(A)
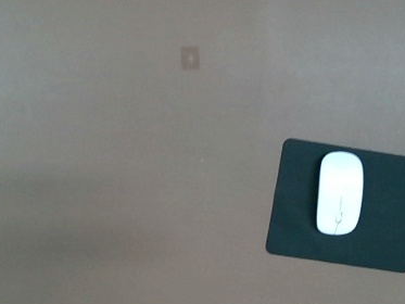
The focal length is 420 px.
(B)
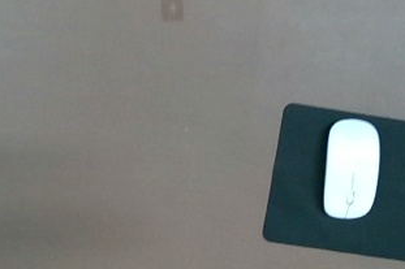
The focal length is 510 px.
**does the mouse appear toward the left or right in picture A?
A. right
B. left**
A. right

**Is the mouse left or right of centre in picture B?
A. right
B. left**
A. right

